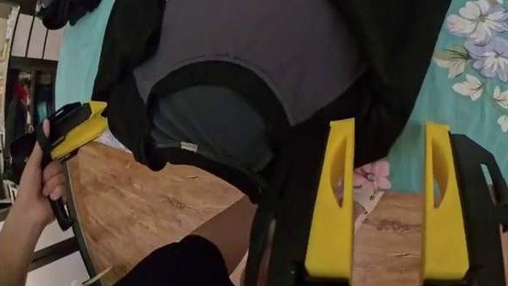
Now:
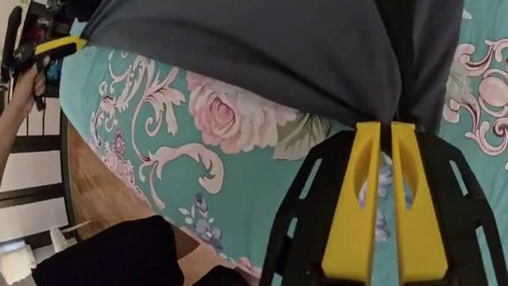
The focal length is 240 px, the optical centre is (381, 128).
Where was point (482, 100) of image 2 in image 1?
out of view
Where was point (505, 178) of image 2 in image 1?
out of view
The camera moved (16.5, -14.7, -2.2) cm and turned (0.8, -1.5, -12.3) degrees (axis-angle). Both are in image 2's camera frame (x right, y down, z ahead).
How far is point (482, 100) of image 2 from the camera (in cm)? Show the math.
Same point in image 1: out of view, so can't triangulate
Depth ≈ 25.2 cm
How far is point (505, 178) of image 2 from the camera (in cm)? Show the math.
Same point in image 1: out of view, so can't triangulate
Depth ≈ 24.4 cm
